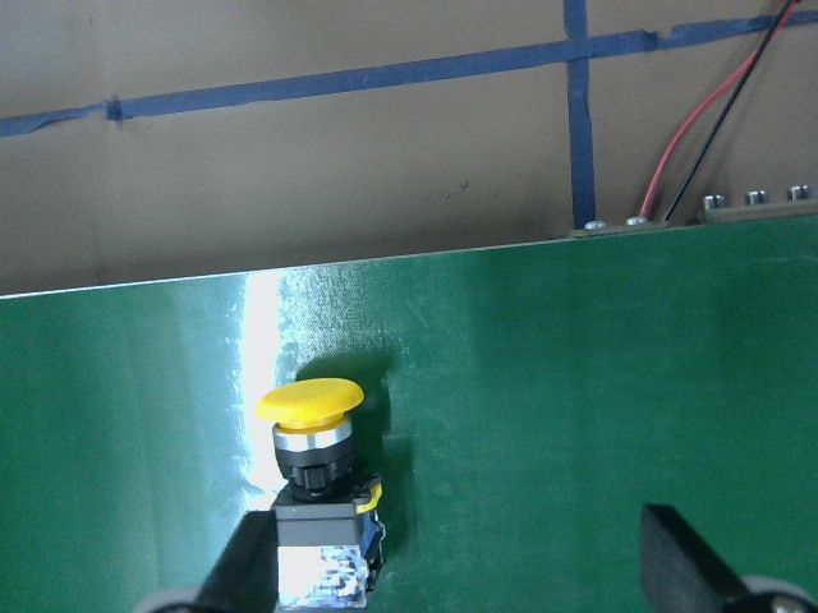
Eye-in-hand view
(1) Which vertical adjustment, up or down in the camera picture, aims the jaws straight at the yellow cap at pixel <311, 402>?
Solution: Up.
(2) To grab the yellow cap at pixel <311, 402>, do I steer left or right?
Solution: Left.
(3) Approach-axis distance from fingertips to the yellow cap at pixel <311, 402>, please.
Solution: 55 mm.
